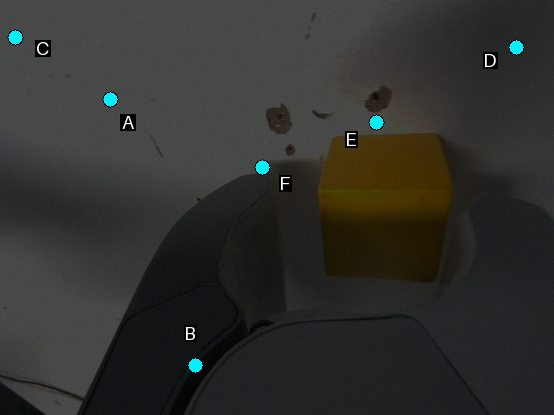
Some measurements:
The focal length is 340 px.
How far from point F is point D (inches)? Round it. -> Estimated: 4 inches.
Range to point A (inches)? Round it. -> About 6 inches from the camera.
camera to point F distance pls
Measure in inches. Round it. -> That's 6 inches.
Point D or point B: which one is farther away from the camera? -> Point D is the more distant one.
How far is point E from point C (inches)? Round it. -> ~6 inches
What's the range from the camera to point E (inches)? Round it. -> Roughly 5 inches.
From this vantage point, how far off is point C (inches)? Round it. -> That's 6 inches.
